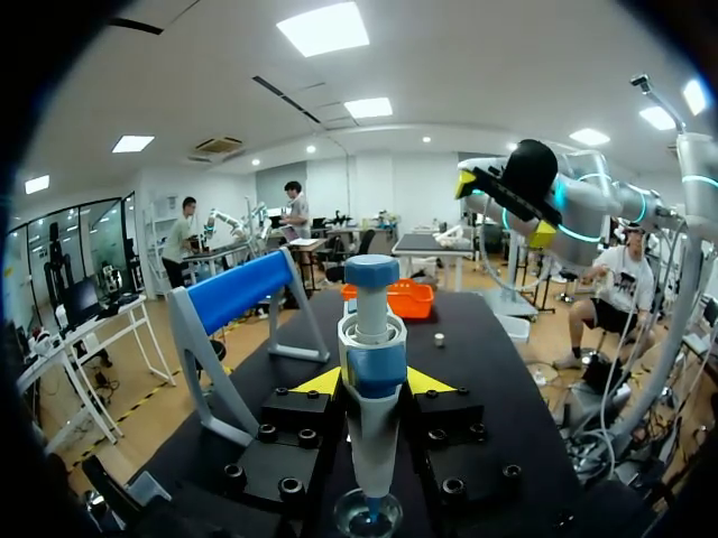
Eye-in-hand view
Prompt: Which lies at a shorter distance from the camera: the pipette at (373,371) or the point at (210,234)?
Response: the pipette at (373,371)

Prompt: Which one is more distant from the lens: the point at (513,207) or the point at (267,231)?
Response: the point at (267,231)

Prompt: Quick check: how far is the point at (201,224) from the point at (513,207)?
Response: ~5.61 meters

Prompt: The point at (469,262) from the pipette at (373,371), distance?
Response: ~5.04 meters

Prompt: What distance is there between the point at (210,234) and the point at (224,142)?
Response: ~1.95 meters

Prompt: What distance is there between the point at (267,231) and the point at (218,249)?
Response: ~0.86 meters

